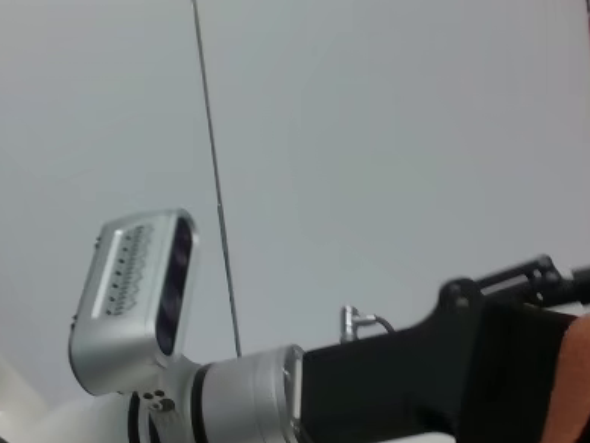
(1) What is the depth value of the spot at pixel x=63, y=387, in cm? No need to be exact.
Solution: approximately 86 cm
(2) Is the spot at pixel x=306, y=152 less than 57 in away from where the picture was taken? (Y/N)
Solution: Y
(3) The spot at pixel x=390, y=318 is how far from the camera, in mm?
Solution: approximately 924 mm
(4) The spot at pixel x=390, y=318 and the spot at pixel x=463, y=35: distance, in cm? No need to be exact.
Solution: approximately 29 cm
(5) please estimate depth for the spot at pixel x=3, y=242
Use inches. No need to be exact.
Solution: approximately 33 in
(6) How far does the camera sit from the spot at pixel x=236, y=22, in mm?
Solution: approximately 869 mm
